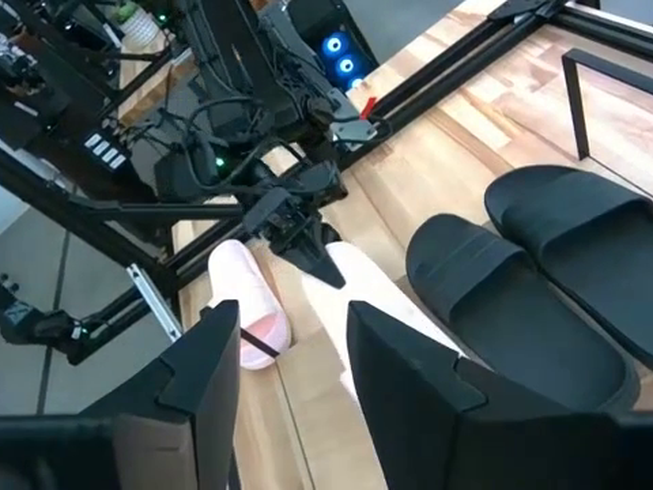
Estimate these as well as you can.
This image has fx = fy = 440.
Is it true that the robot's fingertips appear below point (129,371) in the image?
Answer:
No.
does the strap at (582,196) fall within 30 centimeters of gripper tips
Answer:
No.
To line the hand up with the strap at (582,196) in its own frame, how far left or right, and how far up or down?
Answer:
Right: 25.8 centimeters, down: 3.9 centimeters.
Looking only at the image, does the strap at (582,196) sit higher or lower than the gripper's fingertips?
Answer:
Higher.
